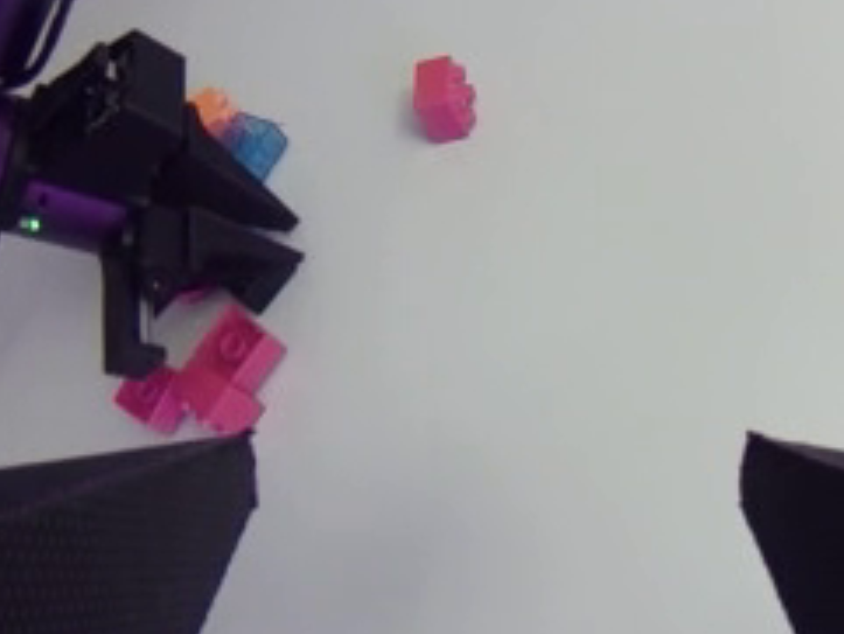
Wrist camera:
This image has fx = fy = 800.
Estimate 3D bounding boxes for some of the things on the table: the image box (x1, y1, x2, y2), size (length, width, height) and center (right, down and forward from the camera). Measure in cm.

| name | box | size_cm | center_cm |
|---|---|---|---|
| pink toy block | [413, 56, 476, 144] | [3.1, 2.4, 3.2] | [1.5, -10.6, 39.2] |

